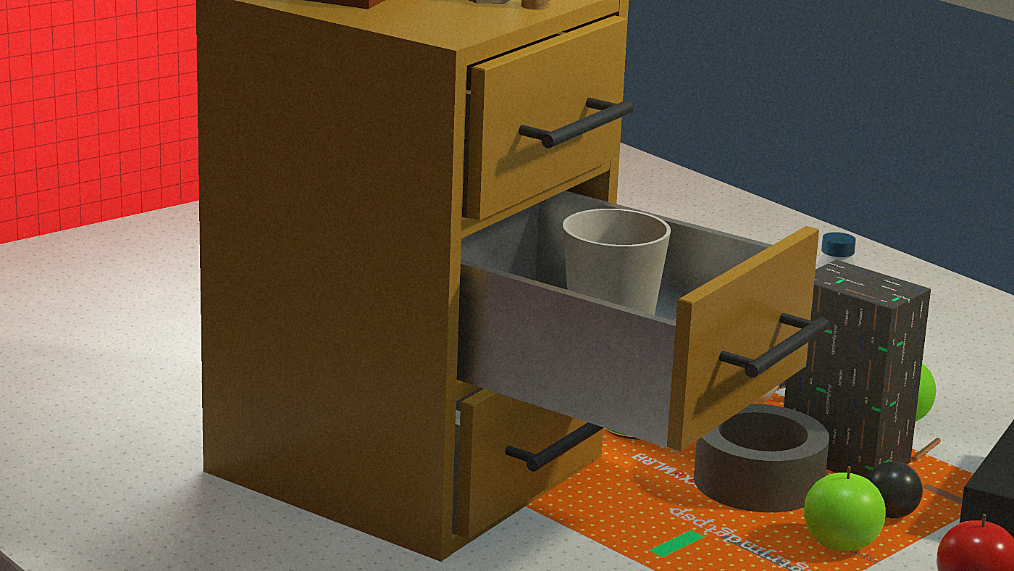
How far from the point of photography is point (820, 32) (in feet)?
22.627

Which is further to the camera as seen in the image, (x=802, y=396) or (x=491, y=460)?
(x=802, y=396)

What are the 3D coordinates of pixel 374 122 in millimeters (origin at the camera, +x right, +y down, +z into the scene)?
(-99, -122, 1636)

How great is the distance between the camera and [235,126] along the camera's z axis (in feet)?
5.638

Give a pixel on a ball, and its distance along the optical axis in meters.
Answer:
(897, 488), 1.798 meters

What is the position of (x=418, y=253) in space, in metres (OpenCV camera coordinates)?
(-0.067, -0.024, 1.648)

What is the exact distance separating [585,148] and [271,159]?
24.8 centimetres

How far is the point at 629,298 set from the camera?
1683 mm

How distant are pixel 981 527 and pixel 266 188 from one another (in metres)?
0.615

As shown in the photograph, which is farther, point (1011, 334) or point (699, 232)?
point (1011, 334)

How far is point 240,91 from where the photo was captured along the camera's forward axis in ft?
5.593

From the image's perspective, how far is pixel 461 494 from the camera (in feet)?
5.650

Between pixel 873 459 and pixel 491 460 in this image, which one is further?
pixel 873 459

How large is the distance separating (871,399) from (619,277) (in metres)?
0.305

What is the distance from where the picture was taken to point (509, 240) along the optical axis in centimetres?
180.6

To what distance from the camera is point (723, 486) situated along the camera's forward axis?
72.08 inches

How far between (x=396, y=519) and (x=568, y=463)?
0.572 feet

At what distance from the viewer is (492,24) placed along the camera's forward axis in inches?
64.72
